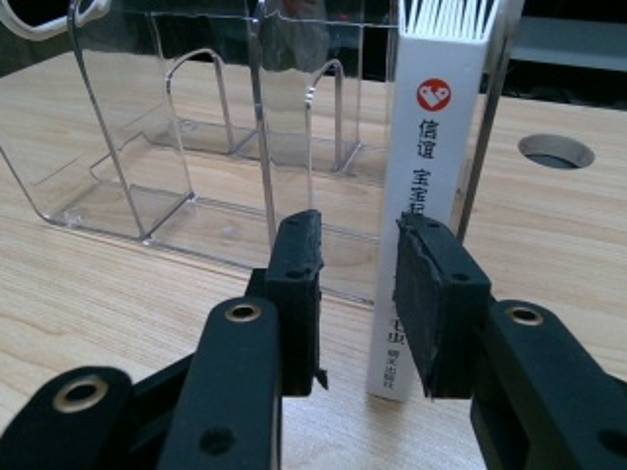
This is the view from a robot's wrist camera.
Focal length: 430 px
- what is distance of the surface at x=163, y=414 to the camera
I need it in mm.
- Roughly 66 mm.
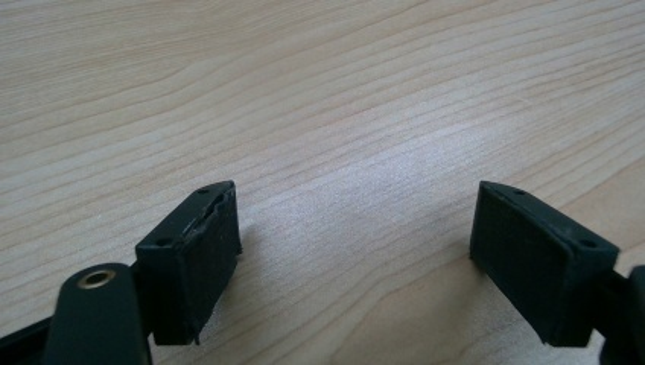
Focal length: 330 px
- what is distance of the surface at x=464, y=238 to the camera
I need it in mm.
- Roughly 106 mm.
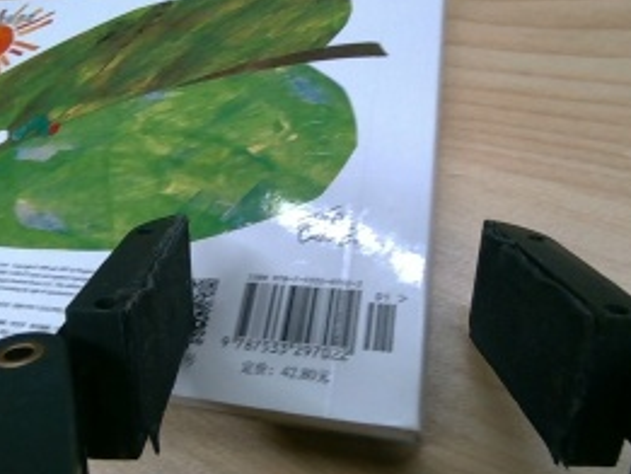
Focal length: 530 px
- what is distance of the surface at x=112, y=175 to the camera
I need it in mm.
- Roughly 128 mm.
